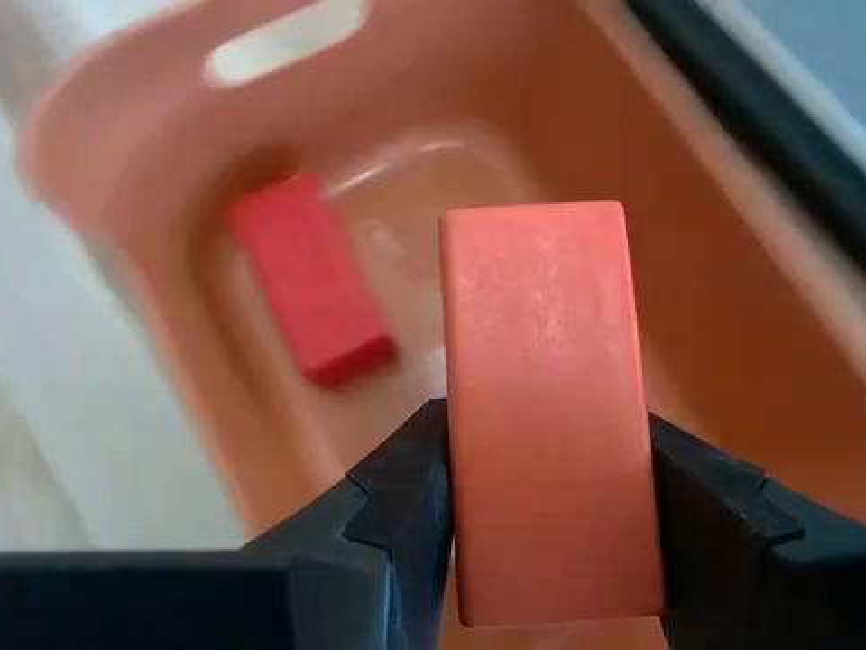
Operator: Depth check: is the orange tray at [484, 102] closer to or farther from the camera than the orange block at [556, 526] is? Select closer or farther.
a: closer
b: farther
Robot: b
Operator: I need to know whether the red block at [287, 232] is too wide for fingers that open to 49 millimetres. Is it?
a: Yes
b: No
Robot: b
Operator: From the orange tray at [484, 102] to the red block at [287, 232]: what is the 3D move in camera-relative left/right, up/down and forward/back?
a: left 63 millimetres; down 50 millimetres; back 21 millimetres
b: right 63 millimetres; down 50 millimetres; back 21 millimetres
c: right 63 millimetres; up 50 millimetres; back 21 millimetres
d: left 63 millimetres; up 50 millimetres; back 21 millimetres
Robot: a
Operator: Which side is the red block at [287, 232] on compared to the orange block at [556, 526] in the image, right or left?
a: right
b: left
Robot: b
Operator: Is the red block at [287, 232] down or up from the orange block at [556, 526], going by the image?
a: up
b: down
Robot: a
